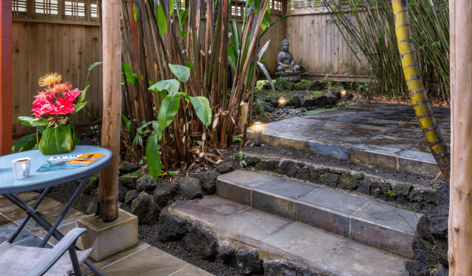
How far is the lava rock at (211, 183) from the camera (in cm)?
276.4
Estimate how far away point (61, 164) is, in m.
1.743
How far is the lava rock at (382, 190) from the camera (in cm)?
227.0
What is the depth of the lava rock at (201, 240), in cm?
219.1
